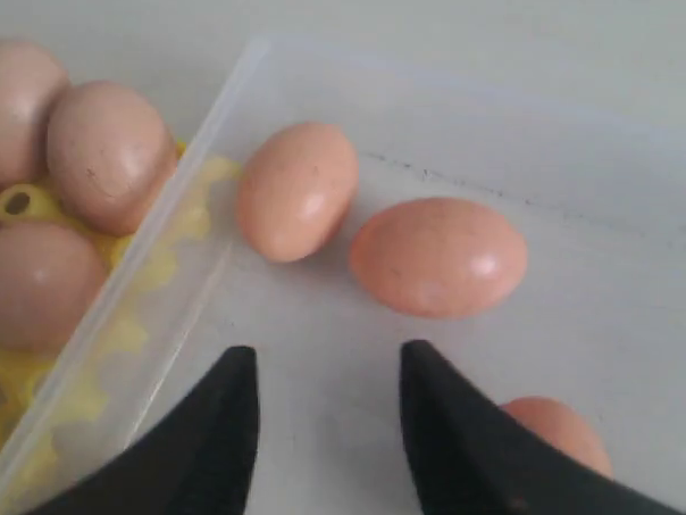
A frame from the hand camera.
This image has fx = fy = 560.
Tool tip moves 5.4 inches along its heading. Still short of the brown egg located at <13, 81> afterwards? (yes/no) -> no
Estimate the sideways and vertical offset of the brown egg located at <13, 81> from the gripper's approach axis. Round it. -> Move 10 centimetres to the left and 5 centimetres up.
